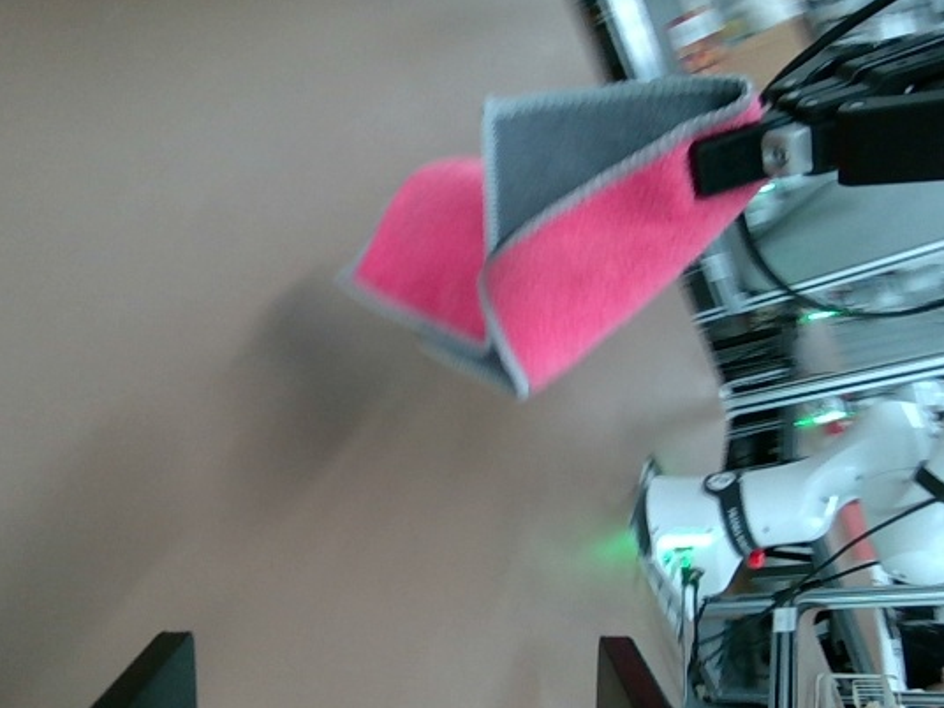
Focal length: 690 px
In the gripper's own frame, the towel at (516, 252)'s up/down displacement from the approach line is 4 inches up.
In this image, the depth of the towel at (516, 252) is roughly 11 inches.
